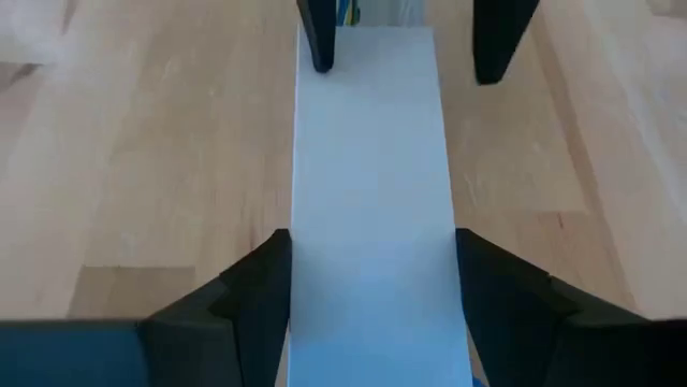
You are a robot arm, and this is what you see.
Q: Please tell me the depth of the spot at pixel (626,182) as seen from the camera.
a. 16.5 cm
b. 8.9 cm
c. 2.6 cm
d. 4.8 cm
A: a. 16.5 cm
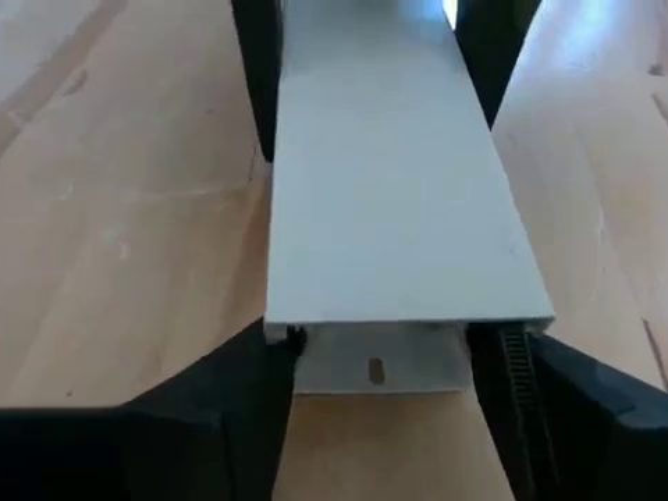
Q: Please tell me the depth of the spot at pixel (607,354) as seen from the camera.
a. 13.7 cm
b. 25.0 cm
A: a. 13.7 cm
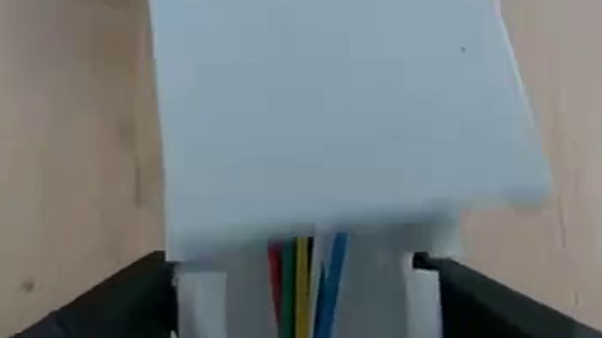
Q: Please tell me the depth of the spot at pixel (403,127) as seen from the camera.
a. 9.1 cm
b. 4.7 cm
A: a. 9.1 cm
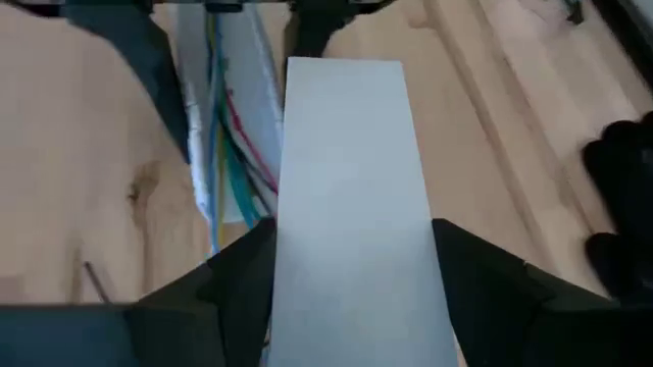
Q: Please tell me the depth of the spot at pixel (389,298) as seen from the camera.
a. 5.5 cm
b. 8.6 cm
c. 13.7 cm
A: b. 8.6 cm
